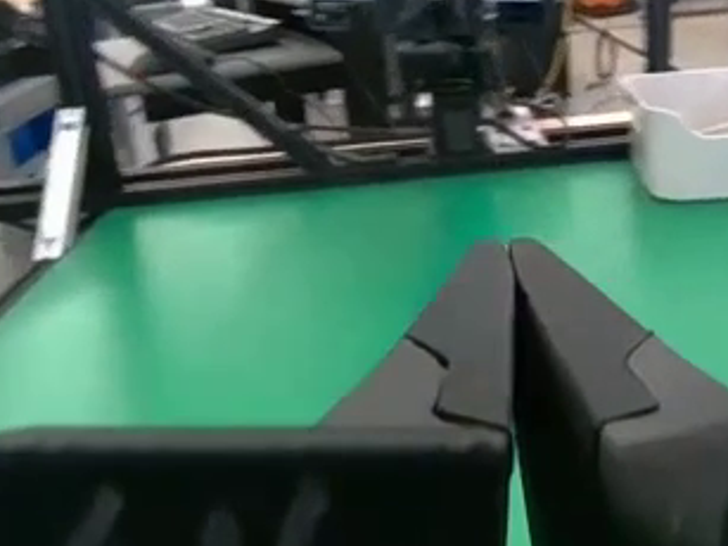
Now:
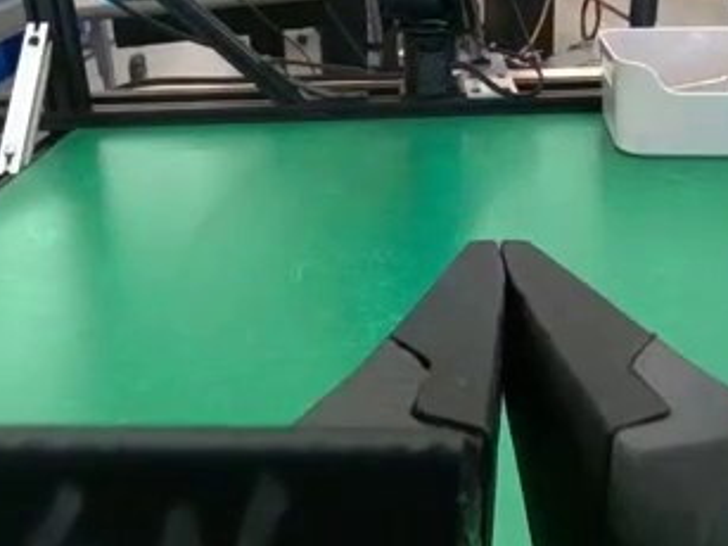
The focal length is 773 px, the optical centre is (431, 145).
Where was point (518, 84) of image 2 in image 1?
[545, 135]
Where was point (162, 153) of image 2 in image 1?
[197, 228]
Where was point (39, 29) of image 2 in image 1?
[73, 114]
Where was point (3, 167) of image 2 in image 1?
[43, 253]
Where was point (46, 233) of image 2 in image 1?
[88, 321]
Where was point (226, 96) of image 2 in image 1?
[256, 166]
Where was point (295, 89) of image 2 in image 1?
[324, 155]
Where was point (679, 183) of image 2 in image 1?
[715, 228]
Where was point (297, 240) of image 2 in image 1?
[338, 312]
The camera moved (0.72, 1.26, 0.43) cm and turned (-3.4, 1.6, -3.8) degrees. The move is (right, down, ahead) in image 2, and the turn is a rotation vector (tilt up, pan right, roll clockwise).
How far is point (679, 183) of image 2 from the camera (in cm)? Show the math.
Match in image 1: (715, 228)
Lens distortion: small
Corrected for the turn = (715, 228) rotated by (3.4, -1.6, 3.8) degrees = (685, 199)
Parallax in y = 199 − 183 = 16 px
Pixels from centre = 199 − 145 = 54 px
Depth = (focal length × move down − pixels from centre × move ahead) ÷ parallax = (773 × 1.26 − 54 × 0.43) ÷ 16 = (973.98 − 23.22) ÷ 16 = 950.76 ÷ 16 = 59.4 cm
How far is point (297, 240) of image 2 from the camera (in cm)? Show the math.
Match in image 1: (338, 312)
Lens distortion: small
Corrected for the turn = (338, 312) rotated by (3.4, -1.6, 3.8) degrees = (308, 258)
Parallax in y = 258 − 240 = 18 px
Pixels from centre = 258 − 145 = 113 px
Depth = (focal length × move down − pixels from centre × move ahead) ÷ parallax = (773 × 1.26 − 113 × 0.43) ÷ 18 = (973.98 − 48.59) ÷ 18 = 925.39 ÷ 18 = 51.4 cm
